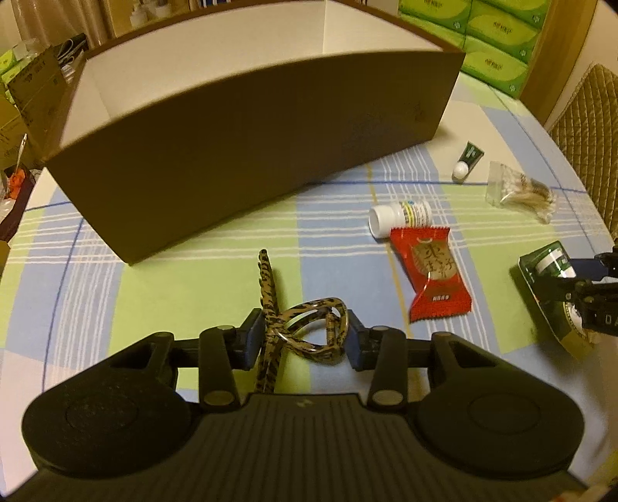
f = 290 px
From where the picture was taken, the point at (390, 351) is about 84 mm away.
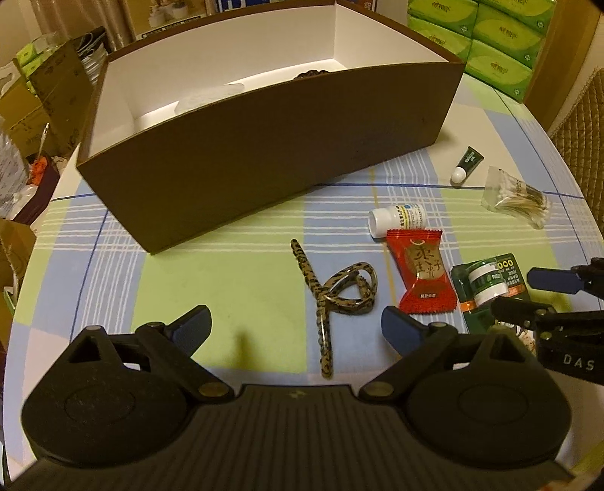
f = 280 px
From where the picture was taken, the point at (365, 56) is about 330 mm away.
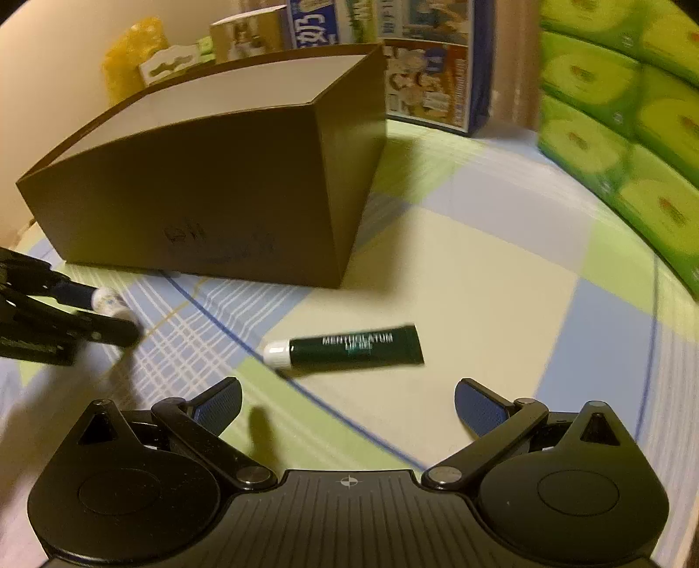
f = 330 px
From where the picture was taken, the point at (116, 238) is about 210 mm away.
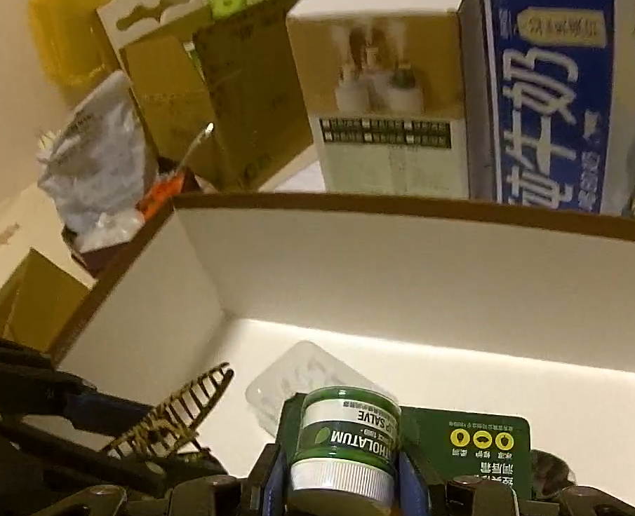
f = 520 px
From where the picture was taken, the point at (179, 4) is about 1285 mm away.
